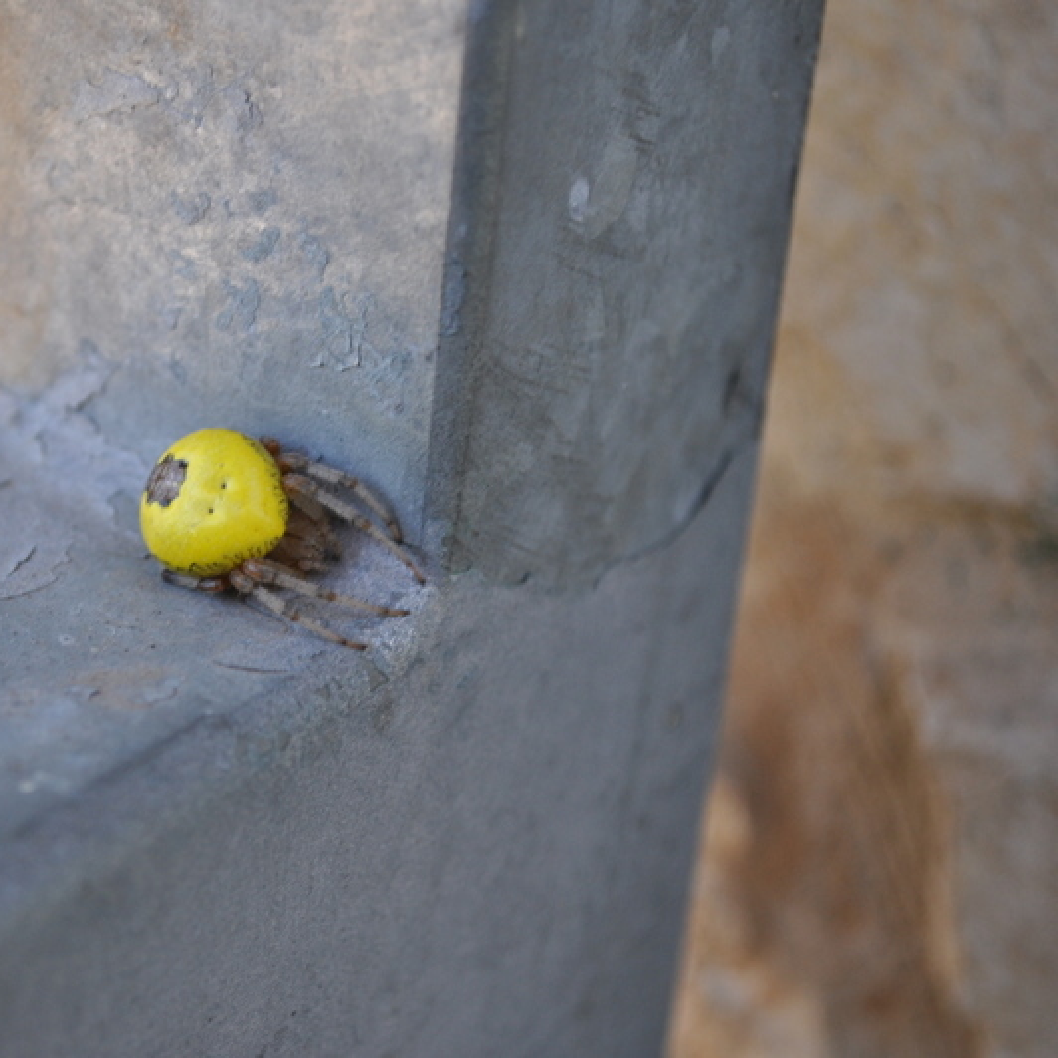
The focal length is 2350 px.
Do you know how wide the yellow spider at (257, 522) is?
-> 0.012 m
The yellow spider at (257, 522), length end to end?
-> 0.024 m
Say the depth of the yellow spider at (257, 522).
A) 0.288 m
B) 0.192 m
-> B
